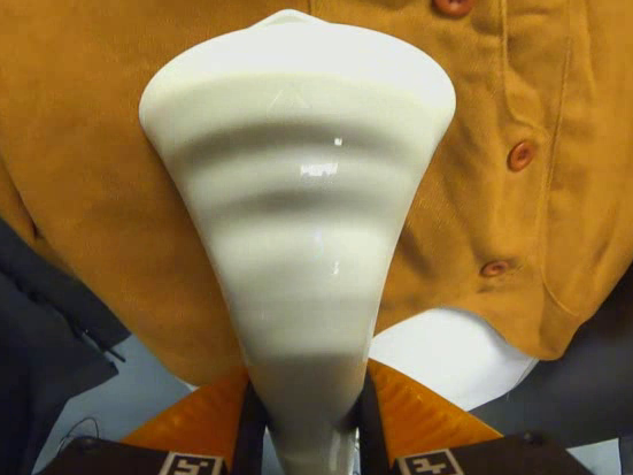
distance from the mustard-orange buttoned fabric shirt at column 120, row 7 to the spot at pixel column 410, row 397 (inches):
7
the mustard-orange buttoned fabric shirt at column 120, row 7 z-depth (inches):
3
excess range of the spot at pixel column 473, row 165 relative to the spot at pixel column 260, row 234 (inches):
1
depth reading for the spot at pixel column 532, row 18 (inches):
4
